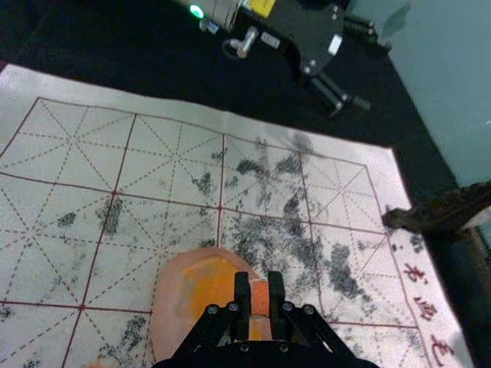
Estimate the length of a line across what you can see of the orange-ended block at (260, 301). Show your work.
Real size ≈ 1.7 cm
Edges: (260, 280), (260, 315)
Size in pixels = 315 − 280 = 35 px
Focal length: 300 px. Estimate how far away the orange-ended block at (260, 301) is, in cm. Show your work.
Distance from the camera = focal length × real size ÷ size in pixels = 300 × 1.7 ÷ 35 = 14.6 cm
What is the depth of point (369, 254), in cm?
32.2
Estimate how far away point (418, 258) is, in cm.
33.8
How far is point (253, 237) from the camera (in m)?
0.293
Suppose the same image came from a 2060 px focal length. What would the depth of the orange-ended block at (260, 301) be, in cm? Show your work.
Distance from the camera = focal length × real size ÷ size in pixels = 2060 × 1.7 ÷ 35 = 100.1 cm
